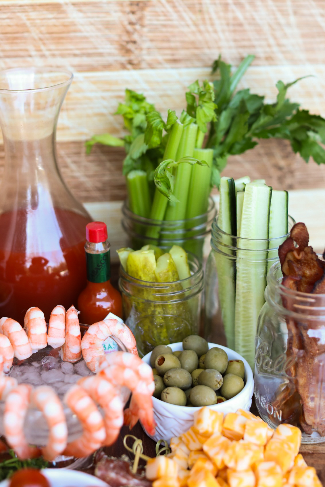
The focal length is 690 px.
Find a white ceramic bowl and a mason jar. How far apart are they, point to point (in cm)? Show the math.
White ceramic bowl: pixel (185, 414), depth ≈ 56.2 cm
Mason jar: pixel (236, 288), depth ≈ 65.2 cm
Difference across the image ≈ 11.0 cm
Depth difference = 65.2 - 56.2 = 9.0 cm
Distance = sqrt(difference across the image^2 + depth difference^2) = sqrt(11.0^2 + 9.0^2) = 14.2 cm
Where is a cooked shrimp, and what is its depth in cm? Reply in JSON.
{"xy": [132, 381], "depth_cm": 52.1}
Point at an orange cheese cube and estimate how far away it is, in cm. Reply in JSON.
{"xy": [242, 455], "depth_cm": 51.8}
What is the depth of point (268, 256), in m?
0.635
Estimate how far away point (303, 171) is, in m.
0.836
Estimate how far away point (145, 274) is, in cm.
65.3
